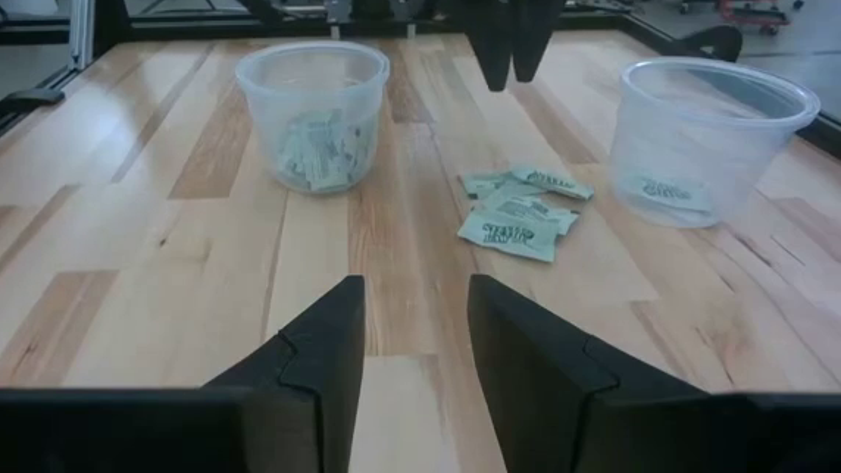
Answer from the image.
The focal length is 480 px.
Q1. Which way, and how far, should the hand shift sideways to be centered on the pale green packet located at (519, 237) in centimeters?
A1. 8.4 cm right to line up with the pale green packet located at (519, 237).

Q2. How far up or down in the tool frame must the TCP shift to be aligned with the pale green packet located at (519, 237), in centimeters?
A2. The TCP, moving up or down in the end effector's frame to center on the pale green packet located at (519, 237), needs to go 7.0 cm down.

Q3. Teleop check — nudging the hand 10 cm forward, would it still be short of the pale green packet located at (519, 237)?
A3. Yes.

